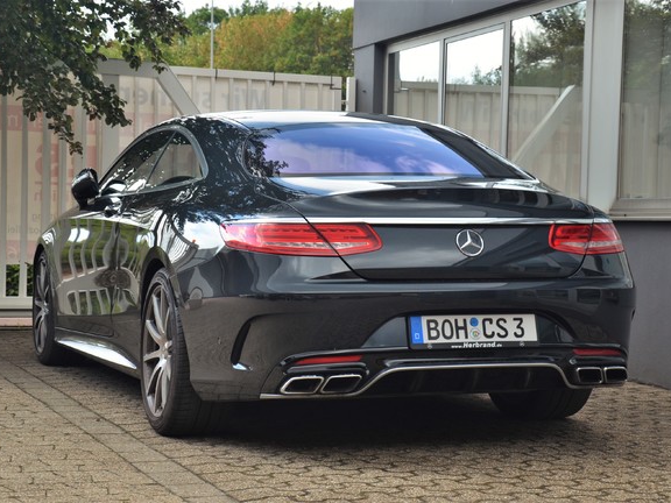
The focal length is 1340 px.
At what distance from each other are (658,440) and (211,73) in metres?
8.28

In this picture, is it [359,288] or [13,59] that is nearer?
[359,288]

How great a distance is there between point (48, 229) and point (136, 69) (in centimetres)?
339

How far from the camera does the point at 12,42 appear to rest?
998cm

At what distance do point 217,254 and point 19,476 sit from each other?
3.90 ft

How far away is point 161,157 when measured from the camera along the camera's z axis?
698cm

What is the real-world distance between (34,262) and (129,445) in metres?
3.68

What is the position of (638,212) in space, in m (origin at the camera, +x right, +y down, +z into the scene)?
(1.96, -0.25, 8.66)

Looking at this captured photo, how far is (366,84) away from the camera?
13.6 meters

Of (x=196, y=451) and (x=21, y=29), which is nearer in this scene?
(x=196, y=451)

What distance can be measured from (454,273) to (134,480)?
1.51 m

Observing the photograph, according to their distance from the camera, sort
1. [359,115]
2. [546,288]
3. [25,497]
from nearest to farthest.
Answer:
[25,497], [546,288], [359,115]

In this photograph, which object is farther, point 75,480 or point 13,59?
point 13,59

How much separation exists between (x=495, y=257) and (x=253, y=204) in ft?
3.33

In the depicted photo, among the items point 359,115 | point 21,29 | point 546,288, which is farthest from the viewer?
point 21,29

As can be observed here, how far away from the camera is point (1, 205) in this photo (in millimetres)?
12094

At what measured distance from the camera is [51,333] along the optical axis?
335 inches

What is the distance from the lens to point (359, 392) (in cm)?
531

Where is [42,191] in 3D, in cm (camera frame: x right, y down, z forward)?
(-265, -54, 1217)

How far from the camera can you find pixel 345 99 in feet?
47.2

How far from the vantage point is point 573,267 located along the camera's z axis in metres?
5.62

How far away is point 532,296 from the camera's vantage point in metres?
5.48

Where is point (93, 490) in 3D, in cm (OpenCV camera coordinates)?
(-86, 85, 478)
